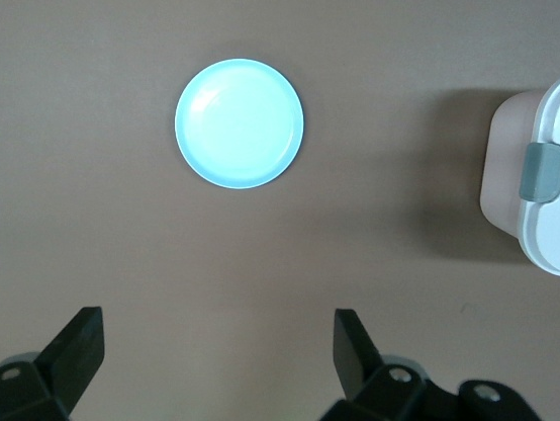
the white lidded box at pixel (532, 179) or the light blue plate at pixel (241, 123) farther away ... light blue plate
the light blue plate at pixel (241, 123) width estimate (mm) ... 184
